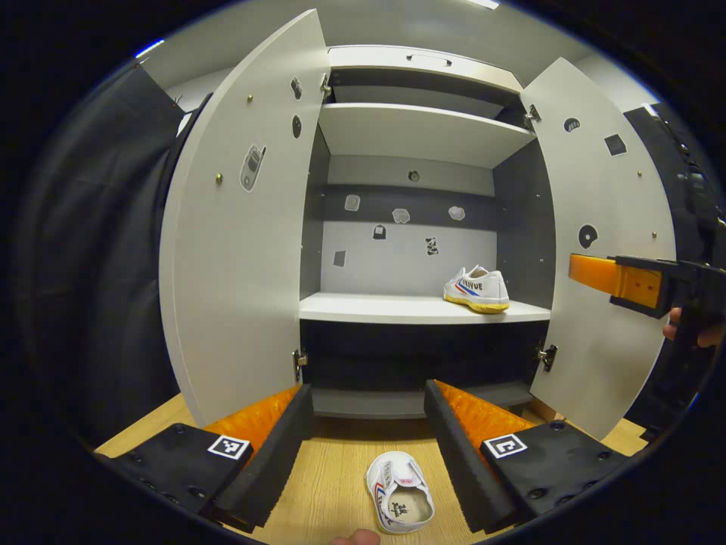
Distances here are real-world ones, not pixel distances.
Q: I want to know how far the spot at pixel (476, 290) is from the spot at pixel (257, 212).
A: 36.8 centimeters
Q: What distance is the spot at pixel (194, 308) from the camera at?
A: 12.9 centimeters
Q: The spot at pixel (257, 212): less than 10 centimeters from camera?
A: no
